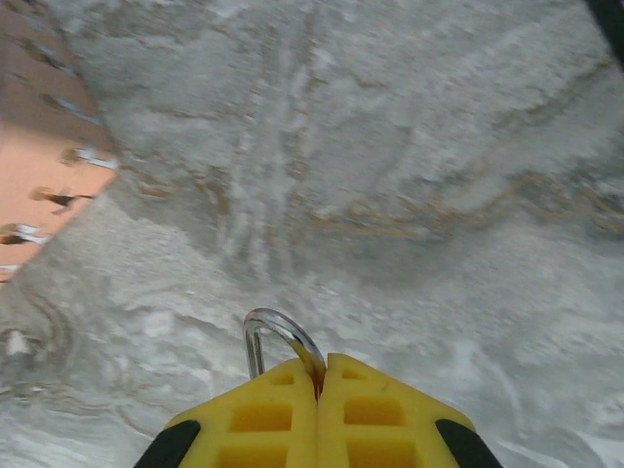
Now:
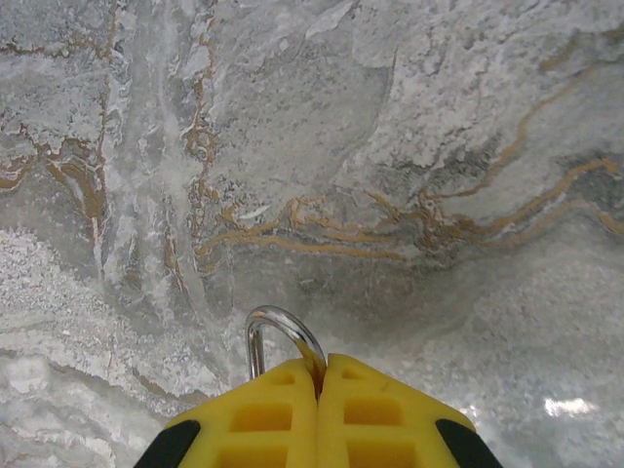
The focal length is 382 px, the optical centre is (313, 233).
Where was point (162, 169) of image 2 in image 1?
[270, 184]
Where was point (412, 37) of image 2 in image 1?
[423, 111]
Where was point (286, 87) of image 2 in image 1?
[351, 137]
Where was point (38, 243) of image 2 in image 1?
[180, 232]
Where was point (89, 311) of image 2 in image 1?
[209, 276]
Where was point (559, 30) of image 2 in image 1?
[503, 108]
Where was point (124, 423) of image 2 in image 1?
[224, 356]
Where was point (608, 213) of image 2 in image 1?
[538, 206]
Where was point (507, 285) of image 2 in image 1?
[480, 248]
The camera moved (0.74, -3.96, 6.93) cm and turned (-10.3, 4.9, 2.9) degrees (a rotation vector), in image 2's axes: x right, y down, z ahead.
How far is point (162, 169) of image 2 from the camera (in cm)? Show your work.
In image 1: (270, 184)
Lens distortion: small
Without the rotation = (270, 184) rotated by (10.3, -4.9, -2.9) degrees = (230, 114)
Shift in x = 230 - 162 = 68 px
Pixels from centre = 230 - 313 = -83 px
Depth = (focal length * move right - pixels from centre * move ahead) / shift = (382 * 0.74 - (-83) * 6.93) / 68 = (282.68 - (-575.19)) / 68 = 857.87 / 68 = 12.6 cm
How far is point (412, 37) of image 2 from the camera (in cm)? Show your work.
In image 1: (423, 111)
Lens distortion: small
Without the rotation = (423, 111) rotated by (10.3, -4.9, -2.9) degrees = (387, 28)
Shift in x = 387 - 412 = -25 px
Pixels from centre = 387 - 313 = 74 px
Depth = (focal length * move right - pixels from centre * move ahead) / shift = (382 * 0.74 - 74 * 6.93) / (-25) = (282.68 - 512.82) / (-25) = -230.14 / (-25) = 9.2 cm
